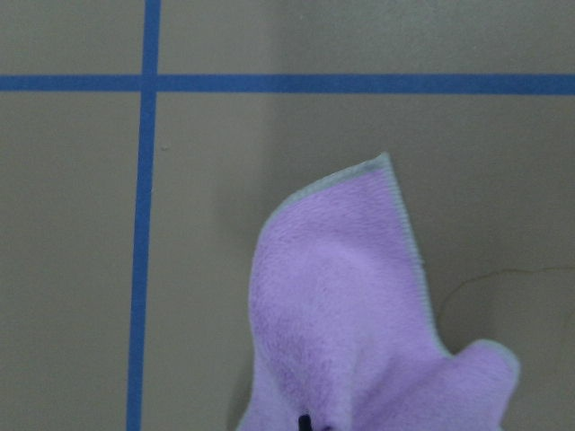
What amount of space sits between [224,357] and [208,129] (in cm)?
12.3

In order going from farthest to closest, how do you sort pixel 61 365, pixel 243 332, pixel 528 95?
pixel 61 365
pixel 243 332
pixel 528 95

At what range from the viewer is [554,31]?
188 mm

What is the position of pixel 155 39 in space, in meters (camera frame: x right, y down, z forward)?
(-0.070, -0.093, 0.221)

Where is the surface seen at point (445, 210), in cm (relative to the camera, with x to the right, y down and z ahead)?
(7.7, -0.2, 20.2)

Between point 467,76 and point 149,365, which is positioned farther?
point 149,365

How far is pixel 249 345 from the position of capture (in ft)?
0.729

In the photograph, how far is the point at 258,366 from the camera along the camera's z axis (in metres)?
0.213

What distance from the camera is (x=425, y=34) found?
0.647 ft

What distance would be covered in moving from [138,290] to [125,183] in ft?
0.199

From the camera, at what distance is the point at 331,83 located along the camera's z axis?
207 millimetres

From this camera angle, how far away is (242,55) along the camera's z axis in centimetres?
21.3

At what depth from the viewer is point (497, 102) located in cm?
19.5

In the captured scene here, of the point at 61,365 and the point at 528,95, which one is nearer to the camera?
the point at 528,95

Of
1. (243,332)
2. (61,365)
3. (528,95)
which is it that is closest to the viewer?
(528,95)

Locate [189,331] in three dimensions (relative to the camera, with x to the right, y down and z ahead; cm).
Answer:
(-5.4, 6.5, 22.9)

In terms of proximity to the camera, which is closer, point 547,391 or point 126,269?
point 547,391

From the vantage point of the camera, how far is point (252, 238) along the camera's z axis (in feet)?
0.716

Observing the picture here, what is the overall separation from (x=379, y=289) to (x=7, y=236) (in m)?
0.218

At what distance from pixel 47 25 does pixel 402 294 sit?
24.2cm

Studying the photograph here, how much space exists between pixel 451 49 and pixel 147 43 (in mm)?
156

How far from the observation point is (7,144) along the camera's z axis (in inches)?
9.55

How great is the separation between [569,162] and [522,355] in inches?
3.69
